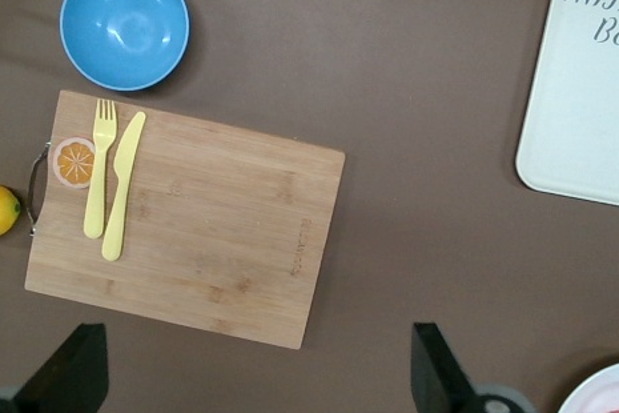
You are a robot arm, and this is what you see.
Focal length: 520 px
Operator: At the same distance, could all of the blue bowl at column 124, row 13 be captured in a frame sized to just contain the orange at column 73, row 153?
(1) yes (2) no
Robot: (2)
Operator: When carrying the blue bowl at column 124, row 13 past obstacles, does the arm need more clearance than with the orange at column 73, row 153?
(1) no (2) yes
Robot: (2)
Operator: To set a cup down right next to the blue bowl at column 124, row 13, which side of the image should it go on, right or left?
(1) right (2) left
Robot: (2)
